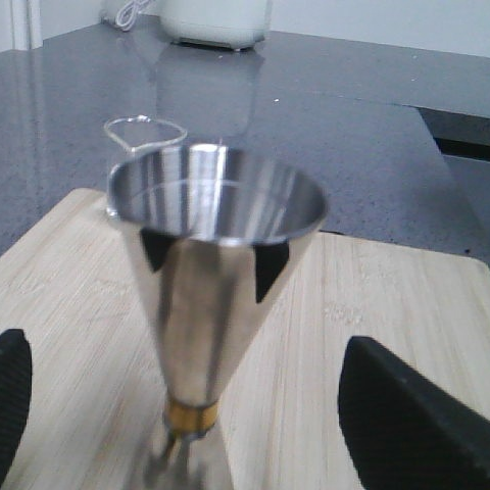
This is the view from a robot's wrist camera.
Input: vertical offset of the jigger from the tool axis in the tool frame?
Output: 0.028 m up
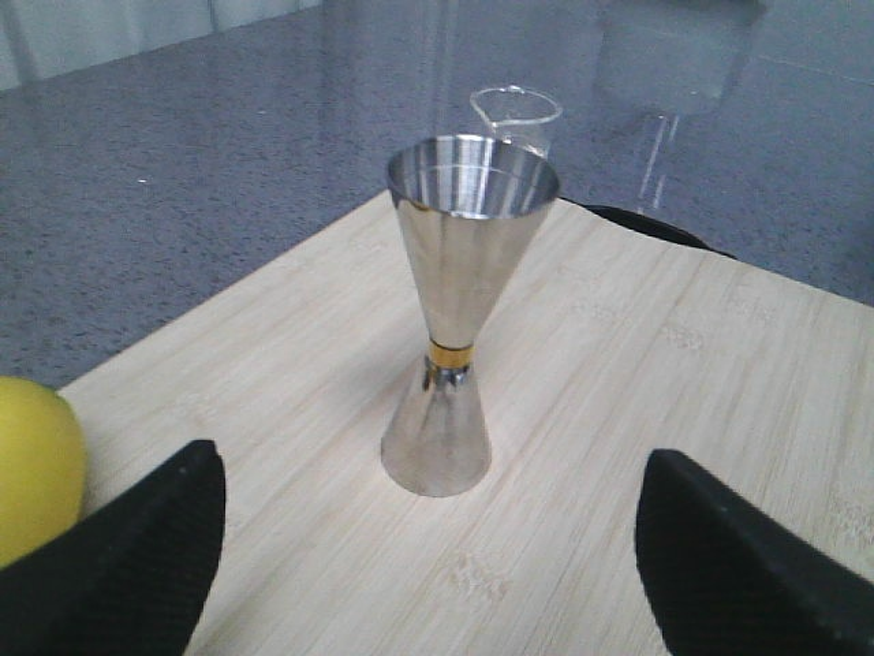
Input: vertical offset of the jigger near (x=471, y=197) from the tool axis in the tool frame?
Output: 0.031 m up
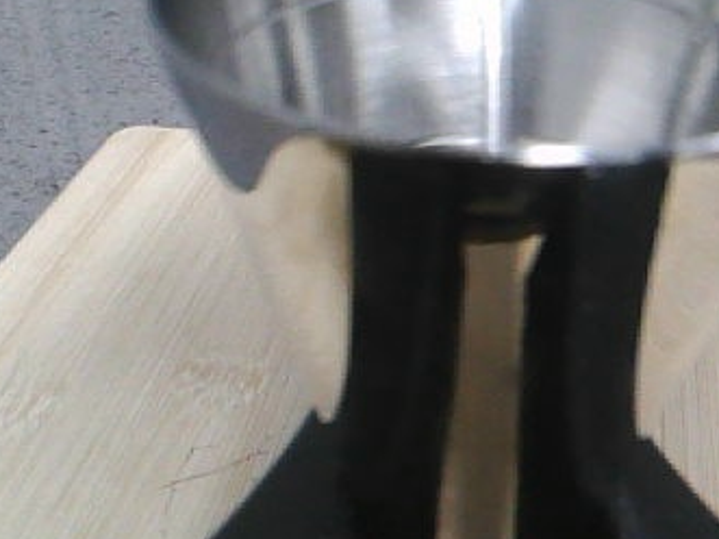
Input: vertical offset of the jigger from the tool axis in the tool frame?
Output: 0.041 m up
